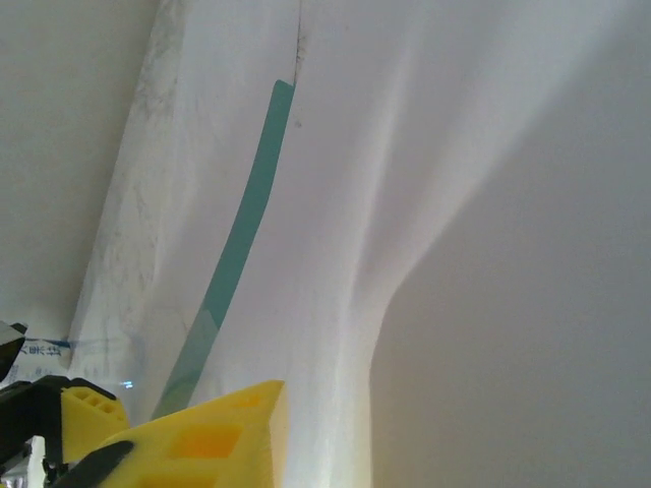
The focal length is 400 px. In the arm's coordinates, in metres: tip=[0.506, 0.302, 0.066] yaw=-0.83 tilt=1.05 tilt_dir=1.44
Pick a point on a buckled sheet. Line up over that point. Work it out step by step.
Buckled sheet: pixel (356, 153)
Where the gripper would land: (443, 394)
Offset right in the picture ≈ -0.033 m
Offset up in the picture ≈ 0.096 m
Picture right, in the arm's axes = (cos(yaw), sin(yaw)) = (cos(-0.83), sin(-0.83)) = (0.675, -0.738)
Picture up, in the arm's axes = (-sin(yaw), cos(yaw)) = (0.738, 0.675)
Move = offset right × picture right + offset up × picture up = -0.033 × (0.675, -0.738) + 0.096 × (0.738, 0.675) = (0.049, 0.089) m
New position = tip + move = (0.506, 0.302) + (0.049, 0.089) = (0.555, 0.391) m
Distance to move = √(0.049² + 0.089²) = 0.102 m
Already lined up (within 0.02 m)? 0.102 ≥ 0.02, so no
